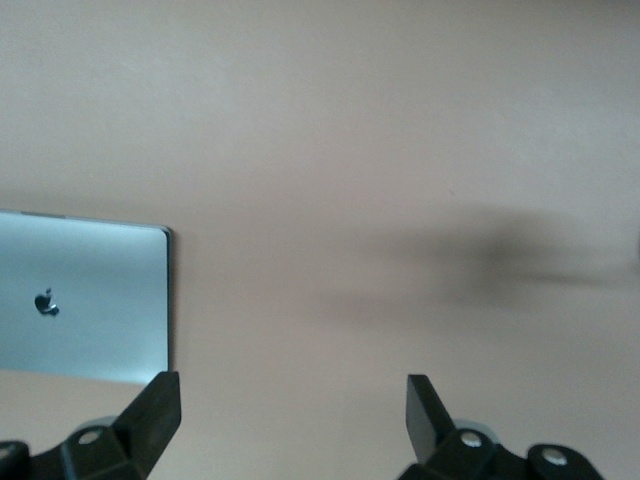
### For alignment with the laptop, what lateral step should the arm take? (in centimeters) Return JSON. Use signs: + is right.
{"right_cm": -27.9}

### the depth at the laptop? (in centimeters) Return JSON.
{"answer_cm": 47.4}

